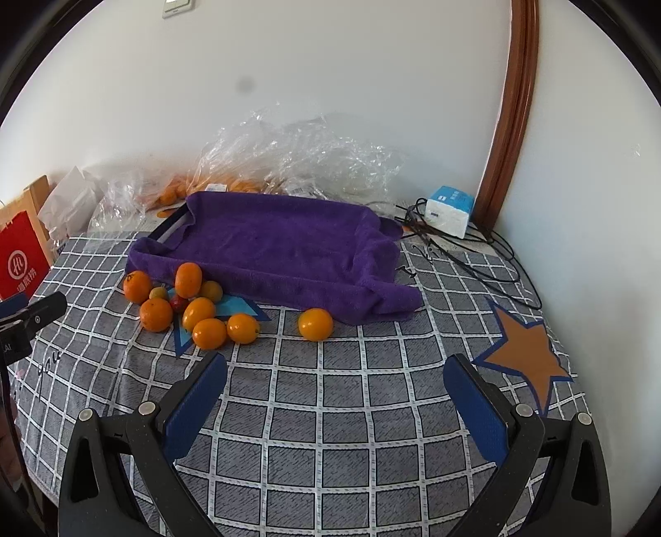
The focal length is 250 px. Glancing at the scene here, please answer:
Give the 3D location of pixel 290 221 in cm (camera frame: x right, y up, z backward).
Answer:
(-7.6, 10.2, -42.0)

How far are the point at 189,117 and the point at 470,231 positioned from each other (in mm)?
696

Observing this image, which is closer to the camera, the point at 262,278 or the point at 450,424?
the point at 450,424

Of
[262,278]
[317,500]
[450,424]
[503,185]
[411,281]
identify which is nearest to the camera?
[317,500]

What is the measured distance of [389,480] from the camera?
154 mm

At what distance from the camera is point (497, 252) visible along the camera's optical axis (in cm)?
46.1

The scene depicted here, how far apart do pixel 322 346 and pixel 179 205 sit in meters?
0.442

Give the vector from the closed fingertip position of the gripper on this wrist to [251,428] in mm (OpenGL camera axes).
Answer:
(-70, -85, -47)

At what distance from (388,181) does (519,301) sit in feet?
1.095

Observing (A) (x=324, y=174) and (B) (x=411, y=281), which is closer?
(B) (x=411, y=281)

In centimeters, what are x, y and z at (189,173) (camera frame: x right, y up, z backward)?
(-31.7, 23.3, -45.0)

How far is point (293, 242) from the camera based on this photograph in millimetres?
370

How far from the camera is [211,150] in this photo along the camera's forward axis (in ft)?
1.462

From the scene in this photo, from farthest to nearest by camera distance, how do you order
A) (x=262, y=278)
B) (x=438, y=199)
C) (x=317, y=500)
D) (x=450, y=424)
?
(x=438, y=199), (x=262, y=278), (x=450, y=424), (x=317, y=500)

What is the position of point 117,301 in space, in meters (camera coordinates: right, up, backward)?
(-0.291, -0.027, -0.247)

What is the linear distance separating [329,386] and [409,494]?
0.408 ft

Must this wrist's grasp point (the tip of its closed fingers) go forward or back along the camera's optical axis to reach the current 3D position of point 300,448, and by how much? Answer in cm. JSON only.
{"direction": "forward", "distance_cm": 4.0}

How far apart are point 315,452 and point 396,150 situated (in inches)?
19.50

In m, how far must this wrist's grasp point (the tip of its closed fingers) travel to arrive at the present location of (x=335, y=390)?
0.108

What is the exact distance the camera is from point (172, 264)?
0.268 meters

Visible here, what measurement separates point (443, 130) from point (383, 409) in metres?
0.572

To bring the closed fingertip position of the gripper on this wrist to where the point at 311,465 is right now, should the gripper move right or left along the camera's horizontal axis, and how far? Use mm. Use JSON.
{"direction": "left", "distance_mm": 20}

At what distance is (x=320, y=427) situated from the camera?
18.6 centimetres

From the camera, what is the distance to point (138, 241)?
0.933ft

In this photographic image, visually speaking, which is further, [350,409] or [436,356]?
[436,356]

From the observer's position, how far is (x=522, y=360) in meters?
0.244

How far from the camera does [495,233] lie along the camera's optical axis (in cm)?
53.1
